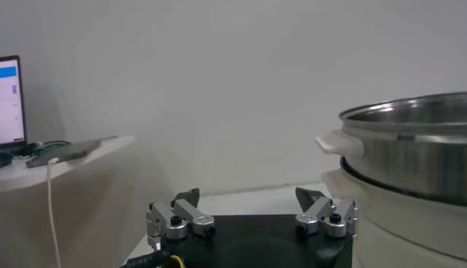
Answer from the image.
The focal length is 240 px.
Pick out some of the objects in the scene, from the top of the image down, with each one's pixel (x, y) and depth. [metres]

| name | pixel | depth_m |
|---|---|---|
| stainless steel steamer pot | [417, 146] | 0.220 |
| gray flat device | [68, 152] | 0.382 |
| white electric cooker | [395, 229] | 0.257 |

